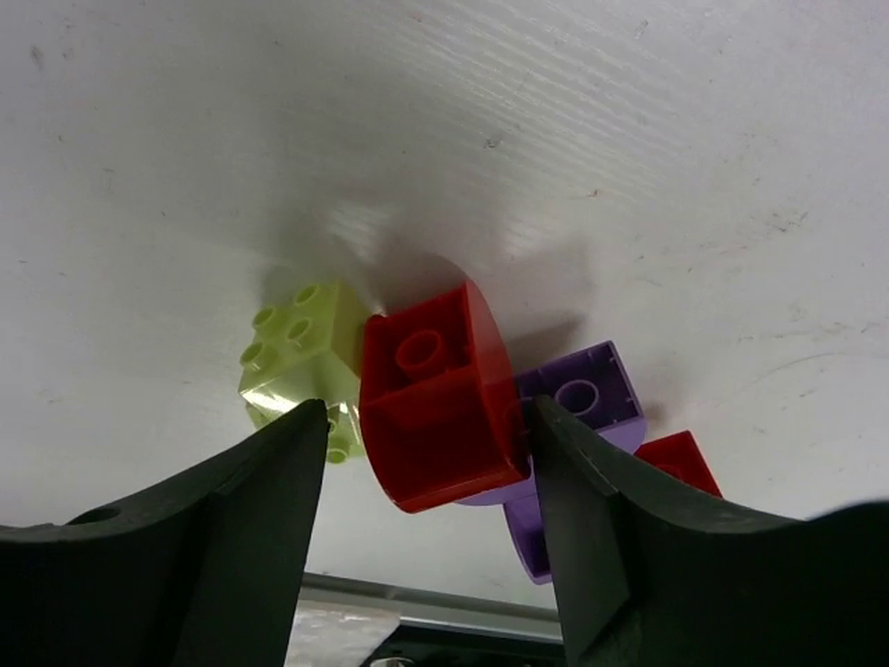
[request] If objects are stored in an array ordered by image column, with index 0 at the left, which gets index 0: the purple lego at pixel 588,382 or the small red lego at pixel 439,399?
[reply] The small red lego
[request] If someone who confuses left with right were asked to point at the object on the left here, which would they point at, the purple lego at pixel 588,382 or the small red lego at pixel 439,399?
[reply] The purple lego
